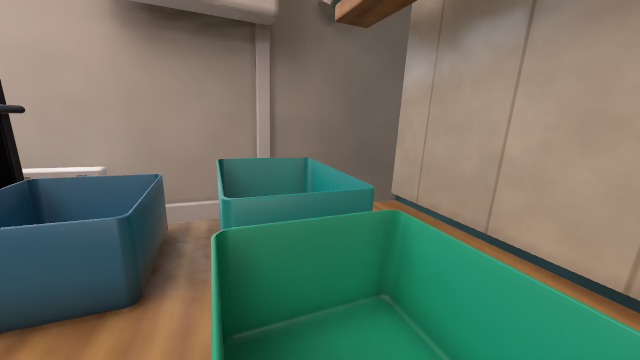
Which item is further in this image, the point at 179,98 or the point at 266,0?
the point at 179,98

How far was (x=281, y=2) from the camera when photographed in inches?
46.39

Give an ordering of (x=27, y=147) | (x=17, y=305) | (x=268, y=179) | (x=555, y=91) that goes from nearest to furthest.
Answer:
1. (x=17, y=305)
2. (x=555, y=91)
3. (x=268, y=179)
4. (x=27, y=147)

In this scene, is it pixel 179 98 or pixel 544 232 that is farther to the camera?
pixel 179 98

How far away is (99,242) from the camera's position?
25.9 centimetres

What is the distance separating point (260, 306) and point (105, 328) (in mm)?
163

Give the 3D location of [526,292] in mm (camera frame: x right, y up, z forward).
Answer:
(140, -76, 172)

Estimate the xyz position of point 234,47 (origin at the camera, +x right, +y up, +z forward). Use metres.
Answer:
(-0.387, 0.600, 1.147)

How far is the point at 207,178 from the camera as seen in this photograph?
123.2 centimetres

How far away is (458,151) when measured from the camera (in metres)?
0.520

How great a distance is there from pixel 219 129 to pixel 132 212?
100.1 cm

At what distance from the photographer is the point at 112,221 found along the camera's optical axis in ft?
0.851

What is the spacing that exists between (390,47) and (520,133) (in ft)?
4.061

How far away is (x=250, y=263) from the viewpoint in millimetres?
237

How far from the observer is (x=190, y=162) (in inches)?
46.74

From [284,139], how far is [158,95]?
22.87 inches

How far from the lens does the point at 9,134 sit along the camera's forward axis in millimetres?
614

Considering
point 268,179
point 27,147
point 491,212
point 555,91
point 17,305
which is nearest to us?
point 17,305

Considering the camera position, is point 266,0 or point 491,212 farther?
point 266,0

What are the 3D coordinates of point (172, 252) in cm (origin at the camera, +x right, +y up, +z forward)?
(-23.6, -11.6, 40.6)

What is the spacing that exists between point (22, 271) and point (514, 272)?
0.424m

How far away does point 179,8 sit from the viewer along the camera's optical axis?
955mm

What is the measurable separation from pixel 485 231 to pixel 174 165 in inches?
47.58
